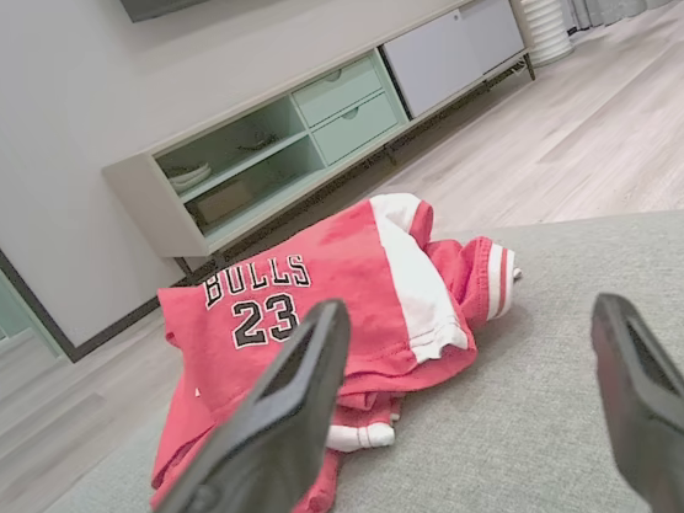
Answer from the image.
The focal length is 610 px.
Could you estimate how far pixel <541, 310> is from the camera?
Answer:
35 centimetres
Could you estimate how far pixel <322, 10> is from the camera?
Answer:
270 centimetres
Could you estimate how far pixel <55, 255> is from the camera?
Answer:
215 centimetres
Could you estimate how far pixel <564, 202> is from the camera?
Answer:
146 centimetres
